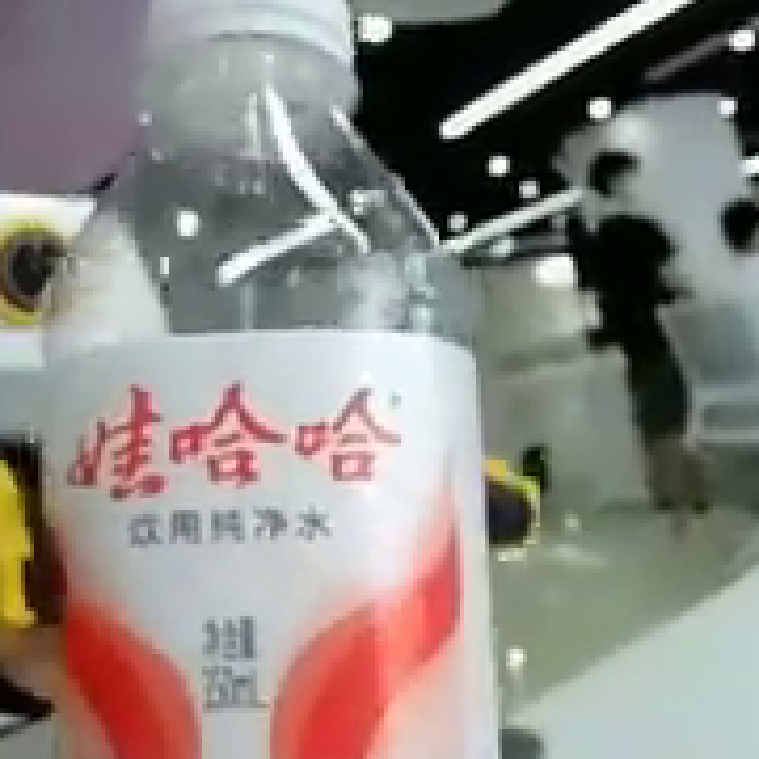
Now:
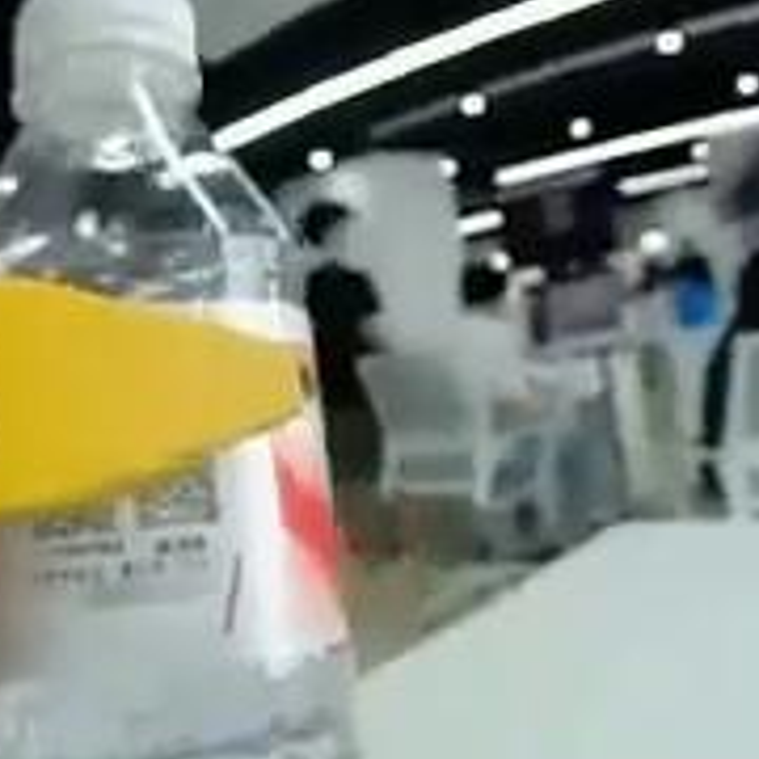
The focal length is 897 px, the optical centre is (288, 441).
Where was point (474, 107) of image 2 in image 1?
[744, 42]
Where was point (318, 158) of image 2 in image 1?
[597, 107]
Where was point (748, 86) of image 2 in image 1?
out of view
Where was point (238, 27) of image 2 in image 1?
out of view
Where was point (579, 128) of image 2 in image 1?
out of view
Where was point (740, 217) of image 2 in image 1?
out of view
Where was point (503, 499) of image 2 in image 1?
out of view
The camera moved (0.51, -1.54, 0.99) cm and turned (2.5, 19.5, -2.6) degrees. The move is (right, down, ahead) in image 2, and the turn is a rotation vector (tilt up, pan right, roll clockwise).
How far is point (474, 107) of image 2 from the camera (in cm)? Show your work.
Same point in image 1: (744, 42)
Lens distortion: too large to triangulate
Depth ≈ 553.2 cm
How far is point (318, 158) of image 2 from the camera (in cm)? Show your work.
Same point in image 1: (597, 107)
Lens distortion: too large to triangulate
Depth ≈ 549.5 cm
